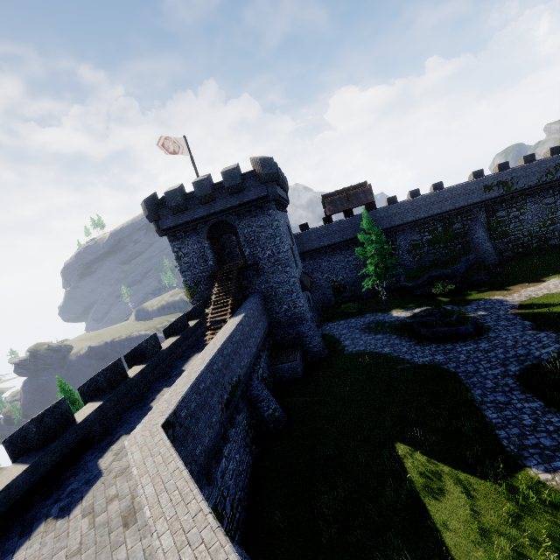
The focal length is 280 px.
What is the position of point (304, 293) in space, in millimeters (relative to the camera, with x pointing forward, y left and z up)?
(27922, -2487, -1352)

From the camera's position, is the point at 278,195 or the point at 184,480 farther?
the point at 278,195

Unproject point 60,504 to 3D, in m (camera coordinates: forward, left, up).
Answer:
(7.88, 6.16, -6.31)

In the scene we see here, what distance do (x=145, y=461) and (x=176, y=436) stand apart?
1.96 m

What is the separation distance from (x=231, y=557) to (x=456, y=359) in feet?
59.4

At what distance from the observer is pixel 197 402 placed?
34.4 feet

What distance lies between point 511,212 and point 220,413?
39518 mm

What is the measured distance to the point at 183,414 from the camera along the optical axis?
9.52m

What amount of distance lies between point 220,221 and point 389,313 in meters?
18.8

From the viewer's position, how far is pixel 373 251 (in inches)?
1151

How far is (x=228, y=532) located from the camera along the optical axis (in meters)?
11.1

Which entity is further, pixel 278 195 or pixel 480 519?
pixel 278 195

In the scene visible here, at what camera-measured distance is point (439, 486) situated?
11.1 metres

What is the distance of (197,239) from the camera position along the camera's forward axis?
2420cm

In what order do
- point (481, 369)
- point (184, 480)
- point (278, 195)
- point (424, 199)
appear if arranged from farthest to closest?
1. point (424, 199)
2. point (278, 195)
3. point (481, 369)
4. point (184, 480)

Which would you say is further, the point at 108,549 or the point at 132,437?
the point at 132,437

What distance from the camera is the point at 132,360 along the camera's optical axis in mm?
14992

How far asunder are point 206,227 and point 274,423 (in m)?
16.0

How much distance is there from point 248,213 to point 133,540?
20.5 metres

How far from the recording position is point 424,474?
1171 cm

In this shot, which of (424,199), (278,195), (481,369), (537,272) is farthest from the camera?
(424,199)

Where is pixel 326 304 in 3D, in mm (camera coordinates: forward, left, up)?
(38531, -6442, -3432)

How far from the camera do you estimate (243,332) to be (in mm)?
17250
